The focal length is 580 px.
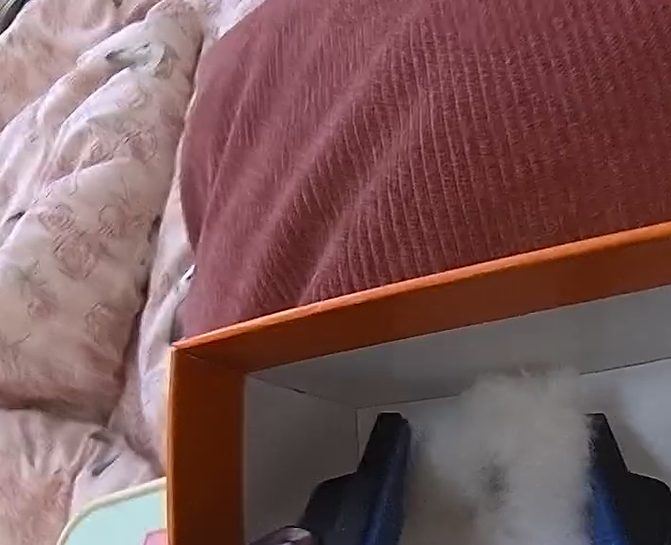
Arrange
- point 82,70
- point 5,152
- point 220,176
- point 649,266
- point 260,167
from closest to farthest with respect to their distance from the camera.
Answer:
1. point 649,266
2. point 260,167
3. point 220,176
4. point 82,70
5. point 5,152

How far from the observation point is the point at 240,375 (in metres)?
0.115

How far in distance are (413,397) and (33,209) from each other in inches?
15.47

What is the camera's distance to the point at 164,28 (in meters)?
0.460

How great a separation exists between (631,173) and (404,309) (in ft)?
0.198

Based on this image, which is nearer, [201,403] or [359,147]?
[201,403]

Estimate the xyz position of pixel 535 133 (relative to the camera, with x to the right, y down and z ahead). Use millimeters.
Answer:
(43, -31, 119)

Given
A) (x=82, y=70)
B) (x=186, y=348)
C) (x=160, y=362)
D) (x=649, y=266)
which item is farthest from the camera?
(x=82, y=70)

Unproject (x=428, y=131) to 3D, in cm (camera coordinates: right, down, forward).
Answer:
(2.1, -3.4, 13.3)

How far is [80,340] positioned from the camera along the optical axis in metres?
0.421

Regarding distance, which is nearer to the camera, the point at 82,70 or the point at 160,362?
the point at 160,362

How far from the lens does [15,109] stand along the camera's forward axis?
62.8 centimetres

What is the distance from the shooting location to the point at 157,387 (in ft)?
1.204

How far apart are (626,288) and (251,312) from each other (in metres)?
0.118

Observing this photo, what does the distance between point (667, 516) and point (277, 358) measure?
0.244ft

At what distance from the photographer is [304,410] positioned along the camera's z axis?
127mm

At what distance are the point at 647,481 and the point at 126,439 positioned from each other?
0.408 m

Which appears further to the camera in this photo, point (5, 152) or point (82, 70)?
point (5, 152)

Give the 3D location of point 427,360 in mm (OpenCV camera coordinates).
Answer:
(17, 17, 108)

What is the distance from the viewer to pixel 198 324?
0.730 feet

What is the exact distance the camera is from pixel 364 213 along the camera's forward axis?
0.467 ft

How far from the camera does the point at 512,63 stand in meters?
0.123

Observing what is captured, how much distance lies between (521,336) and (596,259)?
2.9 cm
